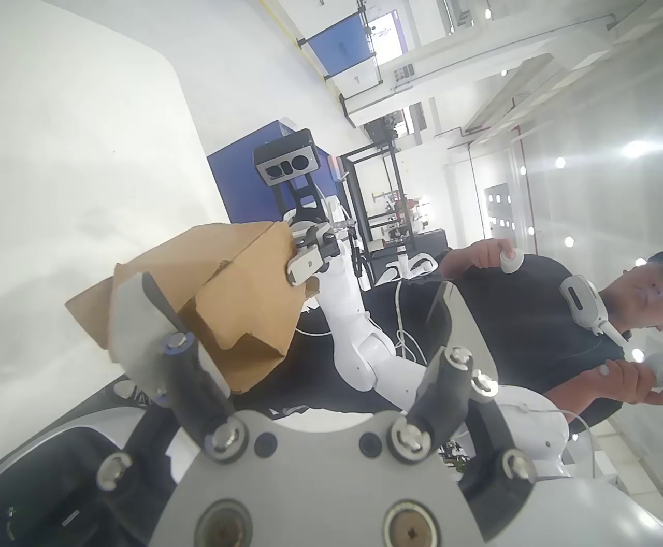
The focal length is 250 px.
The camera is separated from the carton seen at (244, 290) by 14.7 centimeters.
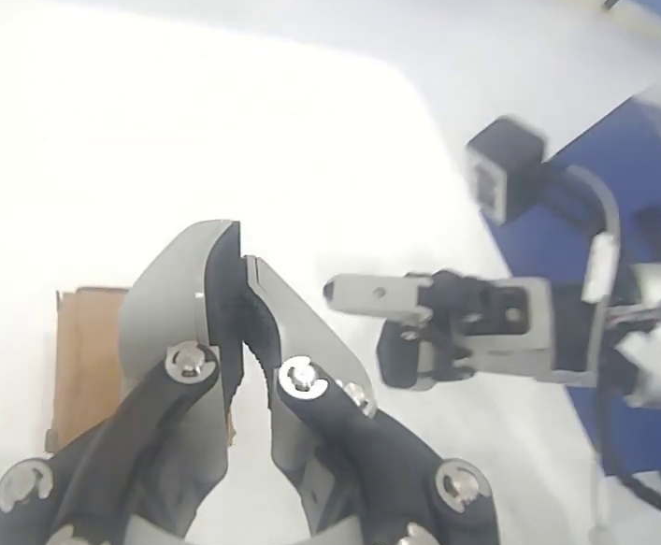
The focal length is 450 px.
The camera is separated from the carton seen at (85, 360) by 22.6 centimeters.
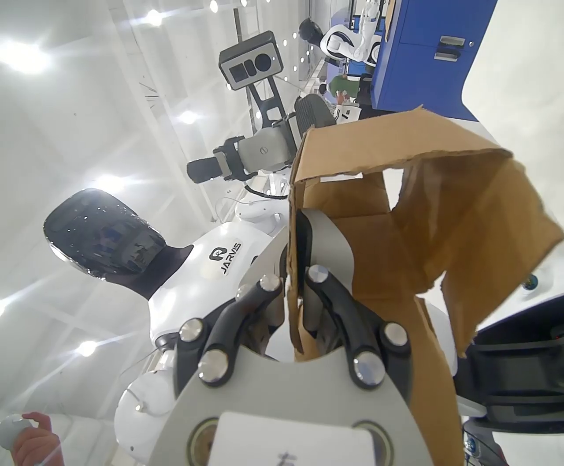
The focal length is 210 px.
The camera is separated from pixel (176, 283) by 39.6 centimeters.
